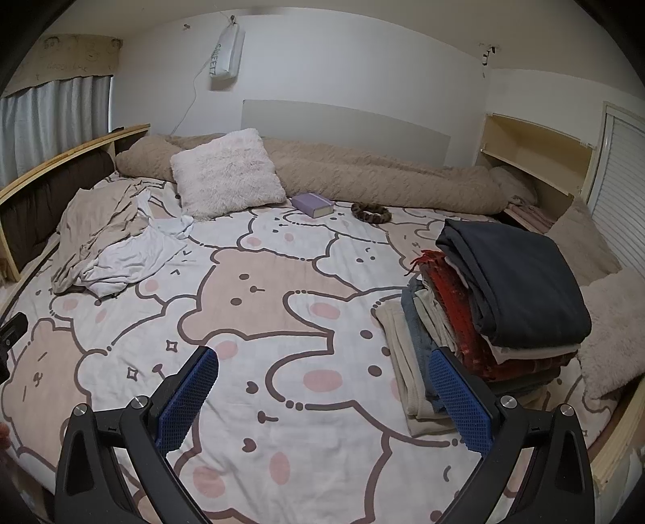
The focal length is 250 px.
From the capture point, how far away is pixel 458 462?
0.831ft

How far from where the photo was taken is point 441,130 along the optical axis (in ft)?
3.722

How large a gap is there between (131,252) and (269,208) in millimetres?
525

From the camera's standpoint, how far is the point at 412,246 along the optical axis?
783mm

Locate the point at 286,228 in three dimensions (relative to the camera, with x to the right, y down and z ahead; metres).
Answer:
(-0.123, -0.154, 0.777)

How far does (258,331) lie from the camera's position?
17.41 inches

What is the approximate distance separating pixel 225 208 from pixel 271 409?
2.271 feet

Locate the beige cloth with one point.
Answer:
(96, 225)

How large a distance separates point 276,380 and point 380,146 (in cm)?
124.3

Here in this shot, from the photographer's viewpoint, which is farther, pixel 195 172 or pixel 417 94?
pixel 417 94

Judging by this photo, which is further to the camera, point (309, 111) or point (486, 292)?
point (309, 111)

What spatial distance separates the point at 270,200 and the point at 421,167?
0.791 meters

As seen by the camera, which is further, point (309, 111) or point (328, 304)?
point (309, 111)

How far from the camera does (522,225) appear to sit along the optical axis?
3.109ft

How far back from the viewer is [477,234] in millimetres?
299

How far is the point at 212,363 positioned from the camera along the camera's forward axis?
10.3 centimetres

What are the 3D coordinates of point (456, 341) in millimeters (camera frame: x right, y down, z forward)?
(180, 88, 298)

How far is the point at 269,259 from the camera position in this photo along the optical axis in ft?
2.073
